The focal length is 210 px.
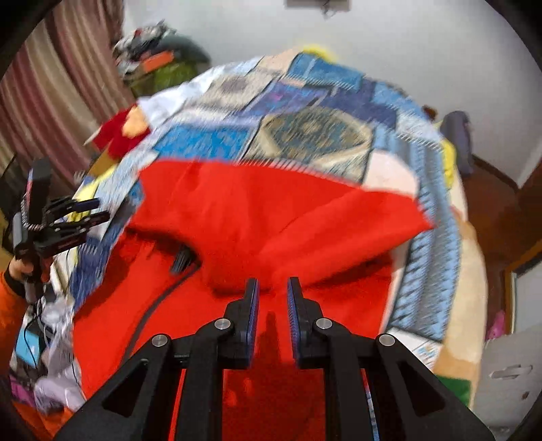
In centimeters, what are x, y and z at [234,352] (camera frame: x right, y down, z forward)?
(-1.4, 4.4, 6.4)

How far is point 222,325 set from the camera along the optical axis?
0.073m

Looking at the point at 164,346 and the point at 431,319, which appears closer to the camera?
the point at 164,346

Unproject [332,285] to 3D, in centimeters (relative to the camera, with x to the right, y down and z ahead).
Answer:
(6.4, 6.1, 21.2)

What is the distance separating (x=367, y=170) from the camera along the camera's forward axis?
12.37 inches

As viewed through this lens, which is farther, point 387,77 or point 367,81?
point 387,77

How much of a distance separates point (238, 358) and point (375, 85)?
0.770 m

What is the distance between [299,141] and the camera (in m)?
0.360

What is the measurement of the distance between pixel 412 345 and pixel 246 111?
0.617 m

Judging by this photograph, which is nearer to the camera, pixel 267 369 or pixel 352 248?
pixel 267 369

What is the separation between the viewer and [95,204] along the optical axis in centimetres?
25.9

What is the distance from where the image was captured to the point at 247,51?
114.8 centimetres

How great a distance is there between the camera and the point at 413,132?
14.81 inches

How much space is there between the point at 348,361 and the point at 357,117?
1.551 feet

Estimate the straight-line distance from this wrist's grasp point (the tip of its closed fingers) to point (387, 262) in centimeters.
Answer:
16.7

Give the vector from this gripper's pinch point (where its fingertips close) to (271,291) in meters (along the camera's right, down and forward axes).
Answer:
(-0.003, 0.023, 0.063)

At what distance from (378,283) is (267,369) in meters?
0.151

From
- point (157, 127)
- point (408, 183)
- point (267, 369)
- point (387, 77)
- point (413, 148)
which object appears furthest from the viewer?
point (387, 77)

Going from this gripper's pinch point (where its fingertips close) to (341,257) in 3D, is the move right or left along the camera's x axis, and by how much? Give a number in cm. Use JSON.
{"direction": "right", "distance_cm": 6.3}

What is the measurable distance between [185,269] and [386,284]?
244mm

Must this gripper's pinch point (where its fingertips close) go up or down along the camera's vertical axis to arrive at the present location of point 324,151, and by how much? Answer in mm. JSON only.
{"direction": "up", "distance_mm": 174}

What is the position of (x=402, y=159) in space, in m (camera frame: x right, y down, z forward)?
(0.255, -0.136, 0.337)

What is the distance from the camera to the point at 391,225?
0.185 m

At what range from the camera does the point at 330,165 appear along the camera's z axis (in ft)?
1.079

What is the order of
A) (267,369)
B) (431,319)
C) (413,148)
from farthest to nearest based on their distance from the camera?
(413,148), (431,319), (267,369)

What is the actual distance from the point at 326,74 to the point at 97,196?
779mm

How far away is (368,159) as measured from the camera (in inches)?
12.63
